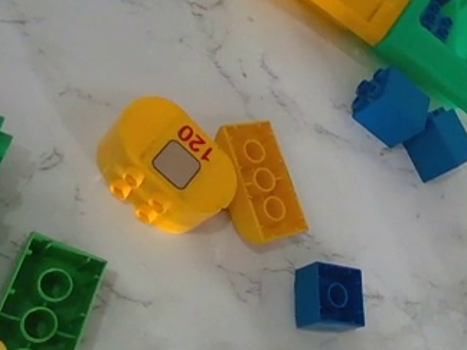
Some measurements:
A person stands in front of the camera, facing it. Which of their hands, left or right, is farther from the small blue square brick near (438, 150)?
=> right
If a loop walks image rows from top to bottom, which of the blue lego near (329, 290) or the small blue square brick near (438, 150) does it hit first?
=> the small blue square brick
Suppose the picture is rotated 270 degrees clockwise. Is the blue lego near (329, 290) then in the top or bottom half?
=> top
